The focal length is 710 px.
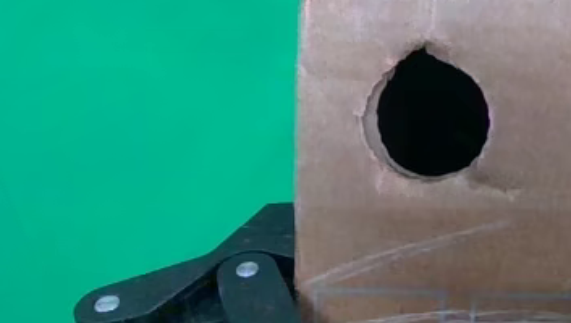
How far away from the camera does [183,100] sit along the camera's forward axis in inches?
22.47

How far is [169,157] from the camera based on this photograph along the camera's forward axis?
0.567 m

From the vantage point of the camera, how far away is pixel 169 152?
1.864 ft

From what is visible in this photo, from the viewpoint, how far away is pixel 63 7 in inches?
23.85

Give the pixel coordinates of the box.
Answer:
[460, 225]

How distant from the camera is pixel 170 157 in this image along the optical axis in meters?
0.567
